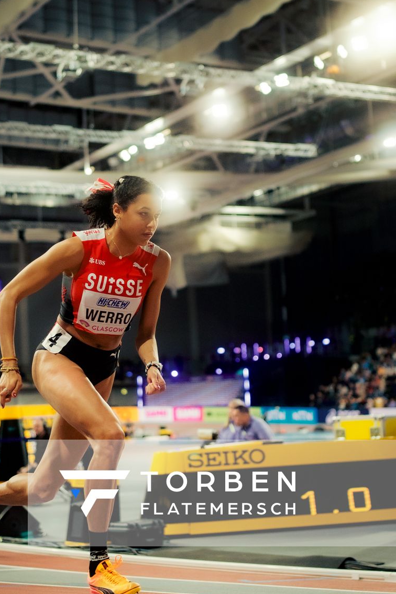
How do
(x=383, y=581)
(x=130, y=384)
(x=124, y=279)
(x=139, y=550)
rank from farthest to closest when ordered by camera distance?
1. (x=130, y=384)
2. (x=139, y=550)
3. (x=383, y=581)
4. (x=124, y=279)

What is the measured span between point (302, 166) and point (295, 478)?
1251 centimetres

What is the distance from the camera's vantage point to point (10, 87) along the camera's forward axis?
1703 cm

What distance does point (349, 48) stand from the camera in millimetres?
14666

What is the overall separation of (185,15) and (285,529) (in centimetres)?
1041

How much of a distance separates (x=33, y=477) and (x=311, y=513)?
15.7 ft

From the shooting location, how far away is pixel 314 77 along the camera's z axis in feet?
49.4

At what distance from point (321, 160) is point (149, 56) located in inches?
209

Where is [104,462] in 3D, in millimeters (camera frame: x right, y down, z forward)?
(-386, 684, 3687)

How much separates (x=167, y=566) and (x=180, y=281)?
20424 mm

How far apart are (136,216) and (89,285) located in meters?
0.36

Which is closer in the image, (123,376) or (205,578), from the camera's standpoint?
(205,578)

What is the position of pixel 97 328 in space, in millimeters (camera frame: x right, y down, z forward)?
(-433, 136, 3814)

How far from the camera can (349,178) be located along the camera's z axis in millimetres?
20230

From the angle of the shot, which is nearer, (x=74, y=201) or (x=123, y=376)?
(x=74, y=201)

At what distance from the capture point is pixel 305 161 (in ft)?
64.7

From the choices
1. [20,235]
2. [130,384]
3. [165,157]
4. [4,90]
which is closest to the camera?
[4,90]

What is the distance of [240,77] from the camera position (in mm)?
15020

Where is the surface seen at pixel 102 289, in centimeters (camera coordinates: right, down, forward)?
(-41, -3, 378)

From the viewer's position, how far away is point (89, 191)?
400cm

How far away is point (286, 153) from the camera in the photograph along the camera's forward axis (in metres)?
19.4

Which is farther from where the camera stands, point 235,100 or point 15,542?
point 235,100

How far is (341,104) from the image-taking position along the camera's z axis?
19.2m
